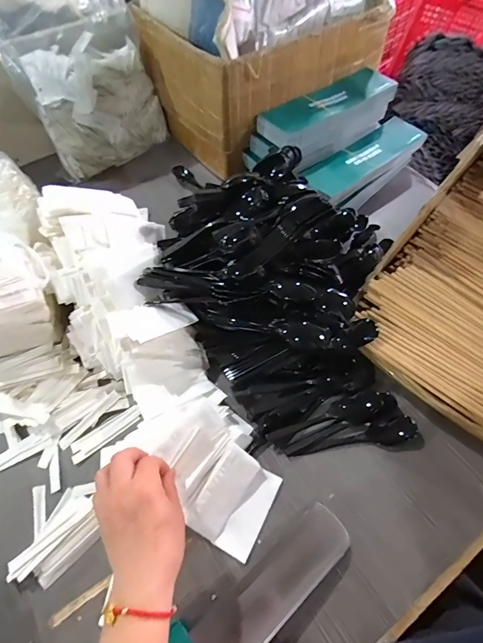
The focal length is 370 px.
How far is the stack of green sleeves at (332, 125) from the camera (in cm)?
72.0
